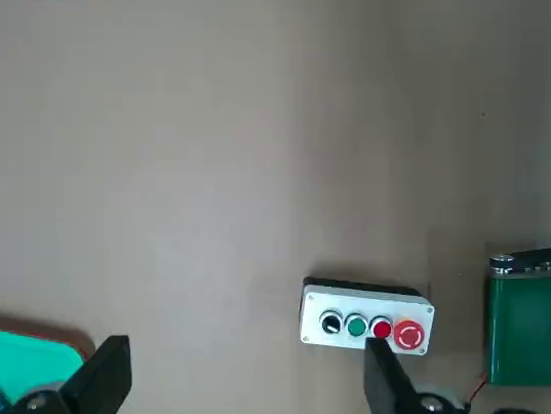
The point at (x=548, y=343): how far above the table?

6.3 cm.

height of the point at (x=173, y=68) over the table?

0.0 cm.

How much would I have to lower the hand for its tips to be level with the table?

41.9 cm.

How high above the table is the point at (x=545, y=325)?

6.3 cm.

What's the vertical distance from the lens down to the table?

56.6 cm.

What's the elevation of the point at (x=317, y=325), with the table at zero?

6.7 cm.

